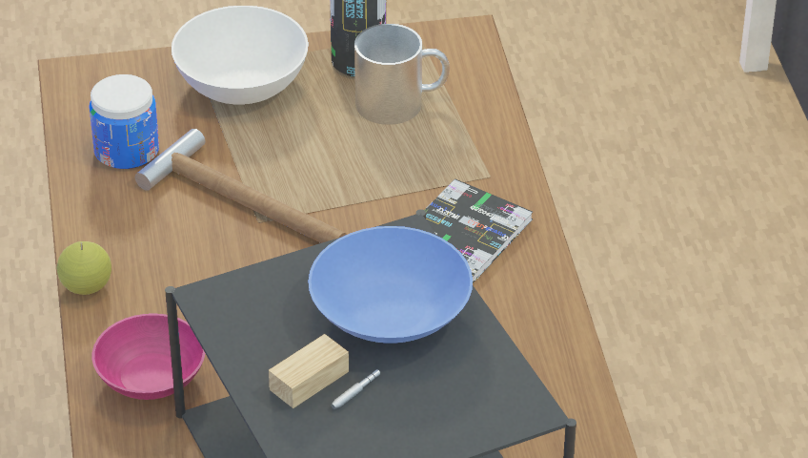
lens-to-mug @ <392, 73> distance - 3.12 metres
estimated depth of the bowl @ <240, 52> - 3.28 metres
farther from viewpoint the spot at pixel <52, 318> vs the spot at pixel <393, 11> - The spot at pixel <393, 11>
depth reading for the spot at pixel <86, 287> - 2.90 metres
